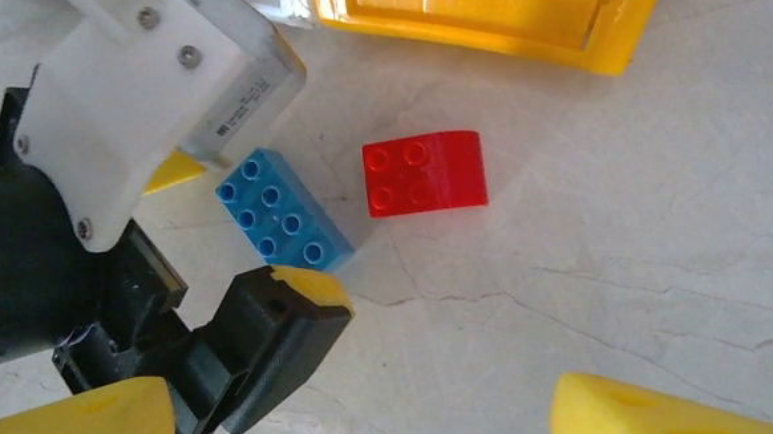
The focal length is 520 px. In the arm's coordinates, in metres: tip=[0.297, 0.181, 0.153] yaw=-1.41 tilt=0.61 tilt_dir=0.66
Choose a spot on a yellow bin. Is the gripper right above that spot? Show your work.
Yellow bin: at (464, 4)
Where the gripper would land: (461, 306)
Gap right in the image ≈ 0.009 m
Gap up in the image ≈ 0.114 m
Image right, in the arm's axes = (cos(yaw), sin(yaw)) = (cos(-1.41), sin(-1.41)) = (0.160, -0.987)
Image up, in the arm's axes = (-sin(yaw), cos(yaw)) = (0.987, 0.160)
Move = gap right × image right + gap up × image up = 0.009 × (0.160, -0.987) + 0.114 × (0.987, 0.160) = (0.114, 0.009) m
Target = tip + move = (0.297, 0.181) + (0.114, 0.009) = (0.411, 0.190) m
Length of the move = √(0.114² + 0.009²) = 0.114 m
Lined up (within 0.02 m)? 0.114 ≥ 0.02, so no
